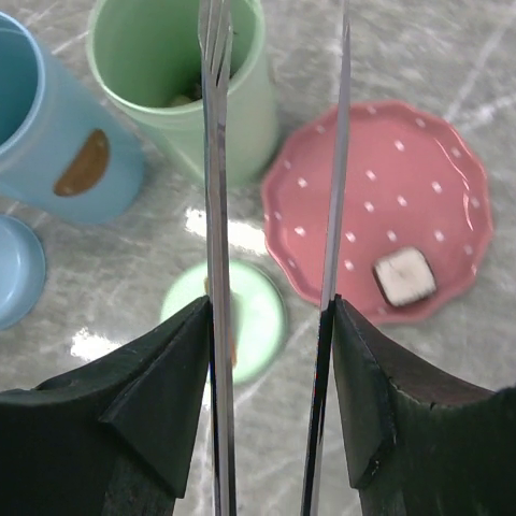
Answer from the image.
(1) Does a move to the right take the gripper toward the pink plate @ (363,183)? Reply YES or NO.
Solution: YES
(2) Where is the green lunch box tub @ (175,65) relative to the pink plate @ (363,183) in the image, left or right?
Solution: left
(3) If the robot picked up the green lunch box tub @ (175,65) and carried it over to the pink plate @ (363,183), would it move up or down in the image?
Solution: down
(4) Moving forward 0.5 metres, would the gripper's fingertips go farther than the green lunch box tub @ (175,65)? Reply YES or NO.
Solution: YES
